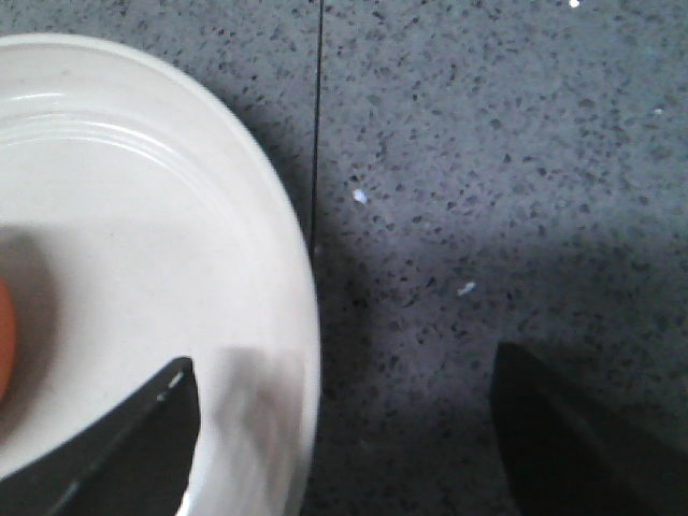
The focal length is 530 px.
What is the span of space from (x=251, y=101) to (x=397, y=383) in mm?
97

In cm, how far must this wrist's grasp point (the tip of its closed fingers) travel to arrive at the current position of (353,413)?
1.7

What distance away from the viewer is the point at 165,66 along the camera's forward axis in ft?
0.463

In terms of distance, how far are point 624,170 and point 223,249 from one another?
107 millimetres

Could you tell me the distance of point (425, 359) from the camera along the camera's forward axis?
0.131m

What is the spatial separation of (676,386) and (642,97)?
0.249 feet

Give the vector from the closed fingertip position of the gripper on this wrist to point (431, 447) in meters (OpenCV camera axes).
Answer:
(0.018, 0.015, 0.008)

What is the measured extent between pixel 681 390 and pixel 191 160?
0.133 meters

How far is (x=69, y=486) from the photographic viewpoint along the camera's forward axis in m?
0.068

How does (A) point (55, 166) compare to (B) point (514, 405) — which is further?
(A) point (55, 166)

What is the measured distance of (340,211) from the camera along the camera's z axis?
149 millimetres

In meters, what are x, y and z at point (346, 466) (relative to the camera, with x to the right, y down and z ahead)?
(0.001, 0.052, 0.127)

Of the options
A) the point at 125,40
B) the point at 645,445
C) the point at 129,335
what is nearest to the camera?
the point at 645,445

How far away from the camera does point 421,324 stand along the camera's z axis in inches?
5.30

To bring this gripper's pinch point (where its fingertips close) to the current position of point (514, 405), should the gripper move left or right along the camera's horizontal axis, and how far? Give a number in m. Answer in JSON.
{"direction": "right", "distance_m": 0.030}

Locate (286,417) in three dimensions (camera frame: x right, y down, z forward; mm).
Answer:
(-11, 36, 111)

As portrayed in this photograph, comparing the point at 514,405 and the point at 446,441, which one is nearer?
the point at 514,405

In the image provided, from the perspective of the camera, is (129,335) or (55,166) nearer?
(129,335)

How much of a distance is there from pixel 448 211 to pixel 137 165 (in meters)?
0.092

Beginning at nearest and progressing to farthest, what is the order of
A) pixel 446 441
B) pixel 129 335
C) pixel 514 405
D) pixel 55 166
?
pixel 514 405 < pixel 446 441 < pixel 129 335 < pixel 55 166

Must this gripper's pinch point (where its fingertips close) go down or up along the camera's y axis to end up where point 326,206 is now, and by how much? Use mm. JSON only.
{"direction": "up", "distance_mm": 43}

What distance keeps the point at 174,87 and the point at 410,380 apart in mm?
96

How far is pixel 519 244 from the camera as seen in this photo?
137 millimetres

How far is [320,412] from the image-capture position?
0.132 meters

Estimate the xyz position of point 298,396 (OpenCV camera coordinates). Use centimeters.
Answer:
(-0.9, 3.1, 10.9)

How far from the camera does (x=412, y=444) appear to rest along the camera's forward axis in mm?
125

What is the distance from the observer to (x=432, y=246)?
0.141 meters
